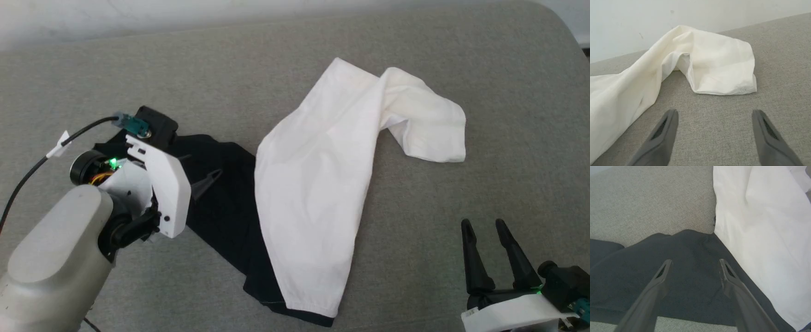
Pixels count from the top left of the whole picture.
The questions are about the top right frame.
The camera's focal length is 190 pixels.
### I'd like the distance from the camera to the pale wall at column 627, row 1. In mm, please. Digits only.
565

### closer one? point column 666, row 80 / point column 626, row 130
point column 626, row 130

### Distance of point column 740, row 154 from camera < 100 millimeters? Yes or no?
no

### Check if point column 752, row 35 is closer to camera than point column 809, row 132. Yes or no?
no

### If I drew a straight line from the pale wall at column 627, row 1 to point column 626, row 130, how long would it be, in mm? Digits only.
457

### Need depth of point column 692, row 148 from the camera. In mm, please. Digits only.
197

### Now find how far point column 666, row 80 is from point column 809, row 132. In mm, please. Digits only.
215

